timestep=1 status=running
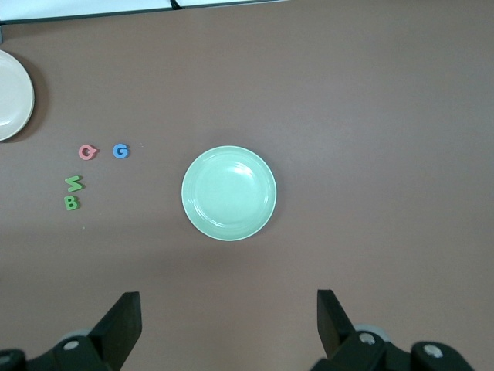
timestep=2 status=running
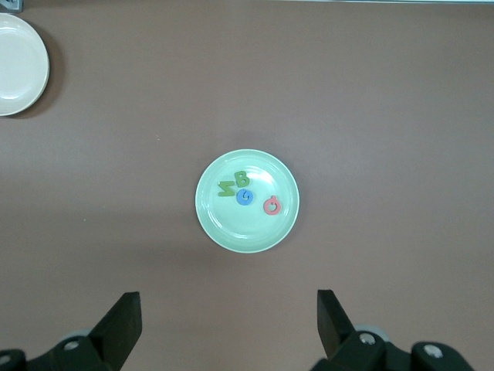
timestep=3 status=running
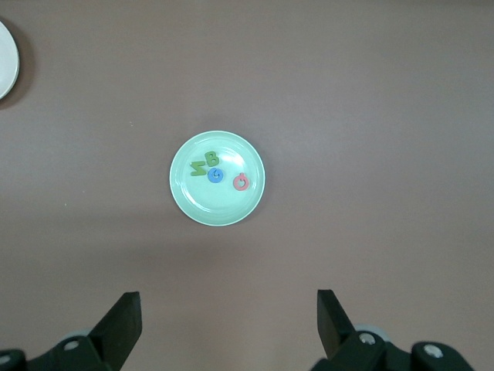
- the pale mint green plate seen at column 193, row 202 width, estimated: 20 cm
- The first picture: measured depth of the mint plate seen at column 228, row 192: 64 cm
